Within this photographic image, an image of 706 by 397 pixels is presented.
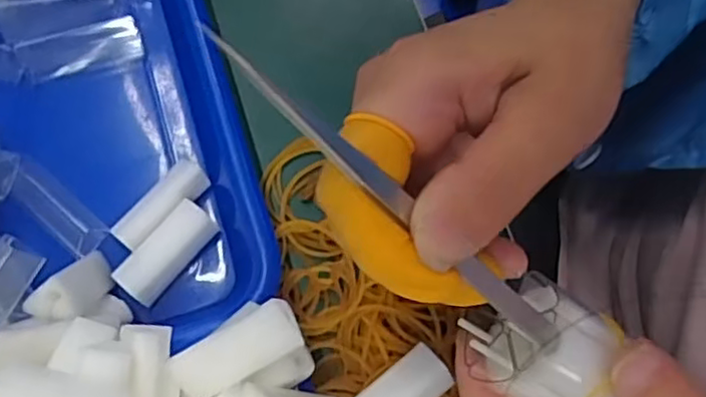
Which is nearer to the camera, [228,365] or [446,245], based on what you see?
[446,245]

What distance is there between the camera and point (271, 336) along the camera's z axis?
234 millimetres

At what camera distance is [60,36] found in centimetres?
31.8

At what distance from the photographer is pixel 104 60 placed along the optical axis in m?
0.327

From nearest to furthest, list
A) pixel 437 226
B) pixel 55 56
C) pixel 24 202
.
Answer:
pixel 437 226
pixel 24 202
pixel 55 56

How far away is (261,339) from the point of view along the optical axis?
235mm

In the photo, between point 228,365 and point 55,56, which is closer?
point 228,365

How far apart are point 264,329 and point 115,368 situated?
5.0 cm

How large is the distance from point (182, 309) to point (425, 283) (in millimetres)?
151

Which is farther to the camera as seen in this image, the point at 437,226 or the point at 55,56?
the point at 55,56

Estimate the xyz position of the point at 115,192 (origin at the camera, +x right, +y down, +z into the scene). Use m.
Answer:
(-0.118, -0.003, 0.333)

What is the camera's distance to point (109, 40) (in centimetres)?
32.4

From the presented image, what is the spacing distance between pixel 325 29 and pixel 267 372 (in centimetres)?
20.2

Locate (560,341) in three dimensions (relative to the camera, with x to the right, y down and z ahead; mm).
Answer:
(62, 43, 202)

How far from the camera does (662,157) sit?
324 mm

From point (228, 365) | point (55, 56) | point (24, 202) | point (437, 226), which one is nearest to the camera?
point (437, 226)

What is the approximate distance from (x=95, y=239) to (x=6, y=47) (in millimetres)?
103

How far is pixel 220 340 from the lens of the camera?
0.232m

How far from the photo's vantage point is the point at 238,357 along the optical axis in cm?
23.4

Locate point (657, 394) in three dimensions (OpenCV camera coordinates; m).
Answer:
(0.089, 0.057, 0.195)

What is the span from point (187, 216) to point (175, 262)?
2.0cm

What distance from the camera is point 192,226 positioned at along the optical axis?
28.5 centimetres

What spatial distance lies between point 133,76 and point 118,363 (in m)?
0.166
